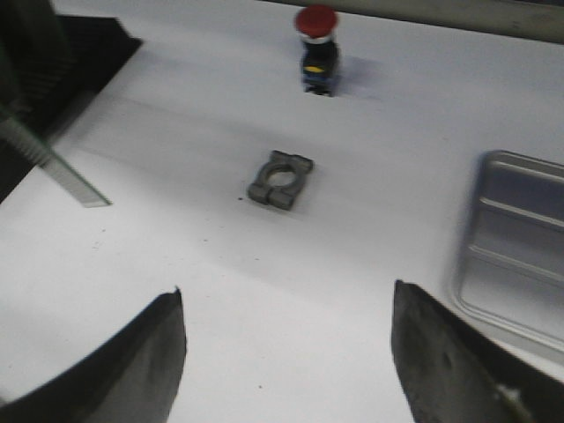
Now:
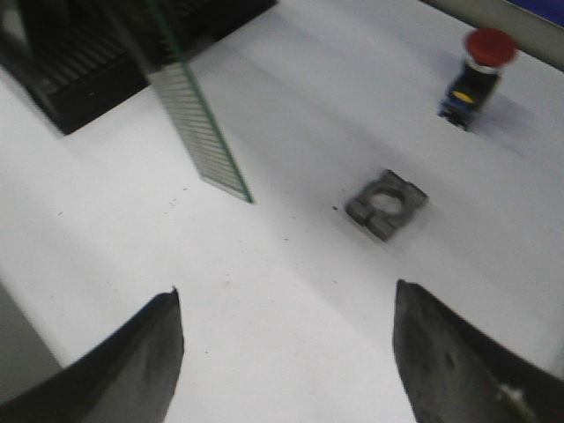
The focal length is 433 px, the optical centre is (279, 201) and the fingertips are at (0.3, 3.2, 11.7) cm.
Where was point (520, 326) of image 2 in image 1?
[423, 239]
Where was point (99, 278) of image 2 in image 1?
[49, 334]
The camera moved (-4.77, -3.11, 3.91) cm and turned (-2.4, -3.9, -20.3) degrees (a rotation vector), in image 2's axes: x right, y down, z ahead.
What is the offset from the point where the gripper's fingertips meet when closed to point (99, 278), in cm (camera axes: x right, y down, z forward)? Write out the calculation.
In image 1: (49, 334)
Lens distortion: small
Without the rotation = (49, 334) rotated by (2.4, 3.9, 20.3) degrees = (60, 232)
Shift in y = 232 - 278 = -46 px
Pixels from centre = 232 - 201 = 31 px
Depth = (focal length * move down - pixels from centre * move ahead) / shift = (433 * (-3.11) - 31 * 3.91) / (-46) = (-1346.63 - 121.21) / (-46) = -1467.84 / (-46) = 31.9 cm
Right of the camera = (x - centre x) * depth / focal length = (99 - 279) * 31.9 / 433 = -13.3 cm
Down from the camera = (y - centre y) * depth / focal length = (278 - 201) * 31.9 / 433 = 5.7 cm
Offset = (right, down, depth) - fingertips = (-13.3, 5.7, 31.9) - (0.3, 3.2, 11.7) = (-13.6, 2.5, 20.2) cm
Would the fingertips close on that exact spot? no
